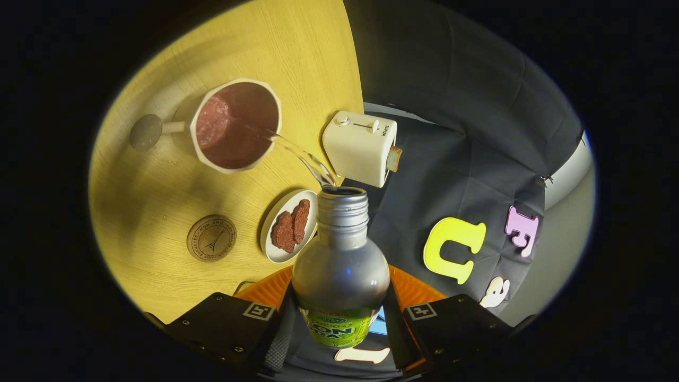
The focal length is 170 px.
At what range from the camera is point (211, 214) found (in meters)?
0.202

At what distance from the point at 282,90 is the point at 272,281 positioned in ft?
1.034

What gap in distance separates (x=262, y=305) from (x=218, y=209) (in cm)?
20.8

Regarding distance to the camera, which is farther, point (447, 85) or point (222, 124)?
point (447, 85)

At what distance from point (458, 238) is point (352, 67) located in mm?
851

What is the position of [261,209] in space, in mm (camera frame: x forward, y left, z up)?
(304, 156, -26)

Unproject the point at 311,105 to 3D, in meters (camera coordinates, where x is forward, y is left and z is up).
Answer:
(0.319, 0.069, 0.226)

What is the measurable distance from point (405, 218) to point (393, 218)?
0.050 metres

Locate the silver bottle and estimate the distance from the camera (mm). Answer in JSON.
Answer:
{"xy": [340, 265], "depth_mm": 89}

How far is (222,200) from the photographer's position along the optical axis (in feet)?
0.702

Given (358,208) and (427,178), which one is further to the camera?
(427,178)

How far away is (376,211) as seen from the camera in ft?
2.311

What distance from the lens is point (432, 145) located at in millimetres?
810

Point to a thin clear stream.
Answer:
(302,155)

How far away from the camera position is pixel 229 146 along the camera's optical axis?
14.8 centimetres

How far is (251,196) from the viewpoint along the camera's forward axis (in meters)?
0.270

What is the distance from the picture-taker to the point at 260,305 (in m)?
0.068

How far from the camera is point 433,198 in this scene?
70.6cm

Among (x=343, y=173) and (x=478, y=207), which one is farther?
(x=478, y=207)
